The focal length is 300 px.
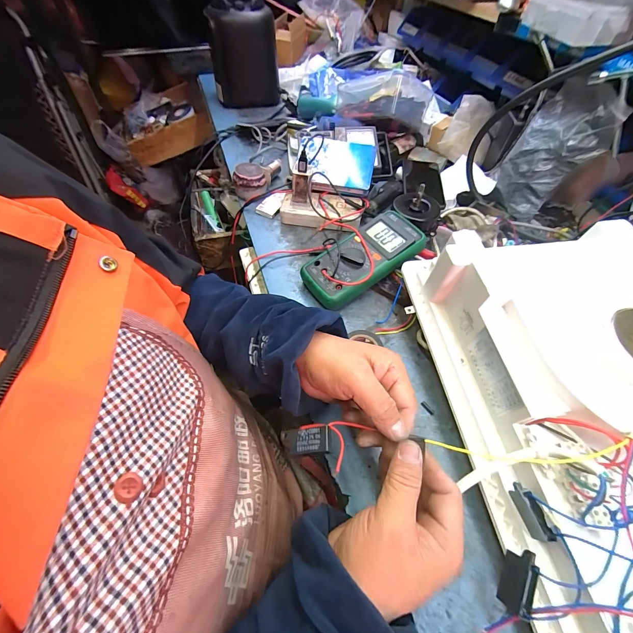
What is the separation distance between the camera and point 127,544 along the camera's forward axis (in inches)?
7.31

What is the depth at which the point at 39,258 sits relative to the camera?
0.176m

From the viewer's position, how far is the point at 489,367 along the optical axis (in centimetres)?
31.2

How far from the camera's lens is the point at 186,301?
0.348 meters

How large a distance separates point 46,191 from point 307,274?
309 mm

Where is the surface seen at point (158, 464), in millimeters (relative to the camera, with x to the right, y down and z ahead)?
(-107, 101, 206)

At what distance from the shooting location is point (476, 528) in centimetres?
29.6

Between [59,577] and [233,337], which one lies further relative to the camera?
[233,337]

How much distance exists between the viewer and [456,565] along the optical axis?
210 mm

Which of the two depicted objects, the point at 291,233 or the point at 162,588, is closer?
the point at 162,588

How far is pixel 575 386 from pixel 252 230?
0.514m

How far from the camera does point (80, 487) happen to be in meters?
0.160

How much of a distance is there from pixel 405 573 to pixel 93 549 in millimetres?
187

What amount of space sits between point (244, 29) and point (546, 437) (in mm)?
1101

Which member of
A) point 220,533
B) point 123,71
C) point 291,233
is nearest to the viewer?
point 220,533

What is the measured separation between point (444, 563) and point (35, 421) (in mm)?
258

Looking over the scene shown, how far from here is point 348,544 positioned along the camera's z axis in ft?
0.698

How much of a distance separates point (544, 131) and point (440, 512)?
0.638m

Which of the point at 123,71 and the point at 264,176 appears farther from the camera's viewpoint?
the point at 123,71

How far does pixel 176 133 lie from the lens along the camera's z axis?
118.2 centimetres

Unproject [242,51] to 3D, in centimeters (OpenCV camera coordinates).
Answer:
(-20.4, -73.2, 85.2)

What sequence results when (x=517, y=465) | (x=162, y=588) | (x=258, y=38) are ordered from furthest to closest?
(x=258, y=38) → (x=517, y=465) → (x=162, y=588)

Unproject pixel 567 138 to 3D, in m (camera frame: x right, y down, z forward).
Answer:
(0.413, -0.291, 0.499)
